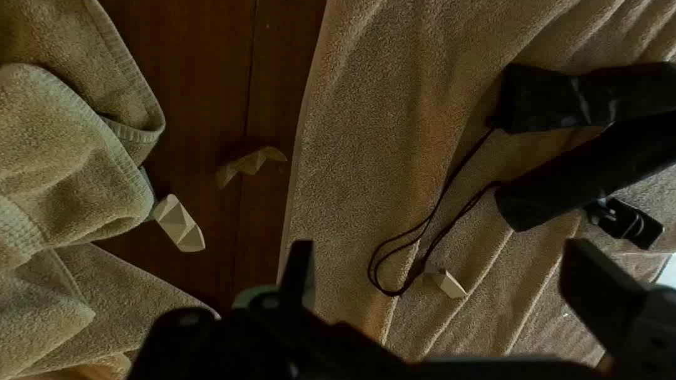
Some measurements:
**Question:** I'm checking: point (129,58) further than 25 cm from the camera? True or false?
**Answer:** true

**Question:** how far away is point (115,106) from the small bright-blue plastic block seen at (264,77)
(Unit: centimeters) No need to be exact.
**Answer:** I can't tell, because I don't see any small bright-blue plastic block.

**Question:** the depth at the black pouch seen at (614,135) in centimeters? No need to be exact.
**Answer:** 55 cm

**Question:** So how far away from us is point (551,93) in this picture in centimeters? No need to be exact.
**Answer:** 48 cm

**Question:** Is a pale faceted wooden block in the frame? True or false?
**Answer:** true

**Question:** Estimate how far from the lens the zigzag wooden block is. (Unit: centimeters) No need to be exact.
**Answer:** 47 cm

